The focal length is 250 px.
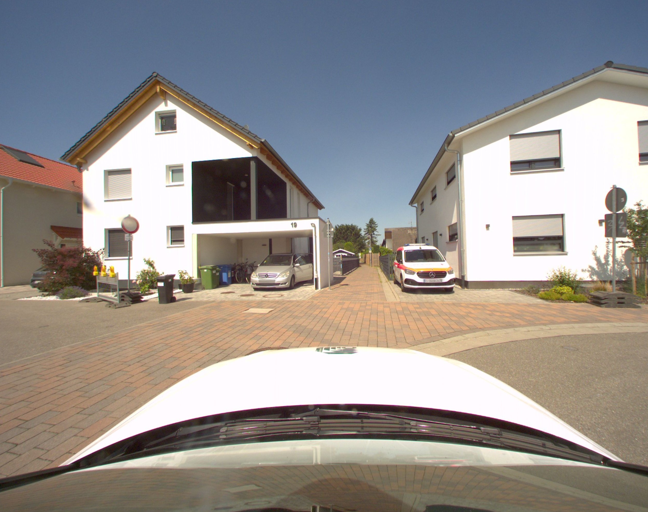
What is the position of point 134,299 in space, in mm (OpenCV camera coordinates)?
(-6345, 1444, 8677)

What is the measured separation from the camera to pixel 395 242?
2199 inches

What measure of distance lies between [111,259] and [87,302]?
3946 mm

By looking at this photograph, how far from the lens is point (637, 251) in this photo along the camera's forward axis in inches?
275

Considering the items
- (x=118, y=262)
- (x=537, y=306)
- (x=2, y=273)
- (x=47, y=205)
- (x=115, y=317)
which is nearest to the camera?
(x=537, y=306)

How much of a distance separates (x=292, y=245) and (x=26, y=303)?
11683mm

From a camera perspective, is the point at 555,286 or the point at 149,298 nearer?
the point at 555,286

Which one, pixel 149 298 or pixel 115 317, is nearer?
pixel 115 317

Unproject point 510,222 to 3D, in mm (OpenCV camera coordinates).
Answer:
(6945, -1218, 9034)

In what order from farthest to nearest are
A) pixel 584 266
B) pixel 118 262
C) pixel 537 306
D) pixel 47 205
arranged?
pixel 47 205 → pixel 118 262 → pixel 584 266 → pixel 537 306

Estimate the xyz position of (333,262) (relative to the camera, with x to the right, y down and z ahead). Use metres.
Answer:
(0.56, 0.35, 14.89)

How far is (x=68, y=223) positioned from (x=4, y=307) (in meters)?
10.7

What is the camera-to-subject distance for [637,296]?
5.84 m

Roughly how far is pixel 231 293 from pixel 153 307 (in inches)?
107

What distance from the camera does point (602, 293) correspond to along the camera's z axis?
608cm

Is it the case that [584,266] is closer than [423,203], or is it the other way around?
[584,266]

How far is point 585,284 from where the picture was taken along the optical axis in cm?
782

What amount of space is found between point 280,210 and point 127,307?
30.4 feet

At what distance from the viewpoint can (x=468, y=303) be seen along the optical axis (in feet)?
22.2

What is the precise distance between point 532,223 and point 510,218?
2.61 feet

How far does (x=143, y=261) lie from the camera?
12.2m

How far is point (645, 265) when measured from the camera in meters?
7.64

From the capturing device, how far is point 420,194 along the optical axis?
718 inches
